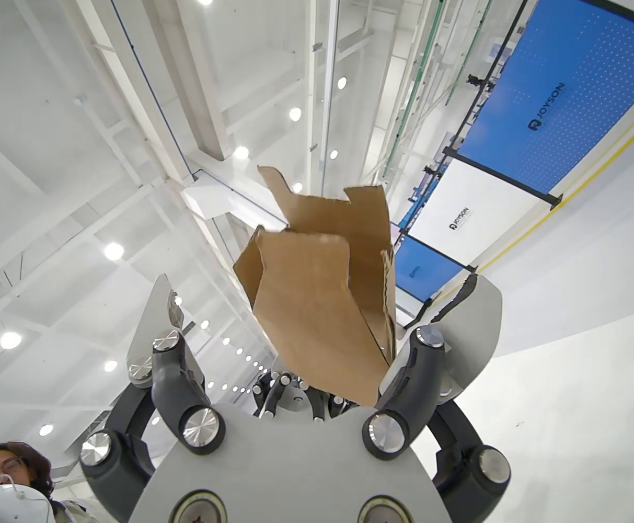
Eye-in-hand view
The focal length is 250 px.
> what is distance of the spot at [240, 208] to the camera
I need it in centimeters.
Roughly 330.9 centimeters from the viewpoint.
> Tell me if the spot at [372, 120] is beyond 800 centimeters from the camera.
no
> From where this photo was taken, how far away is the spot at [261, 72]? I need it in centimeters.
That's 327.2 centimeters.
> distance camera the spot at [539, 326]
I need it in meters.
Roughly 1.467 meters from the viewpoint.
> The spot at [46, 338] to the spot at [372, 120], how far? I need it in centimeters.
About 671.2 centimeters, straight-line.
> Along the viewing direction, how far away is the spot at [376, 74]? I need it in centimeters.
Around 478.0 centimeters.
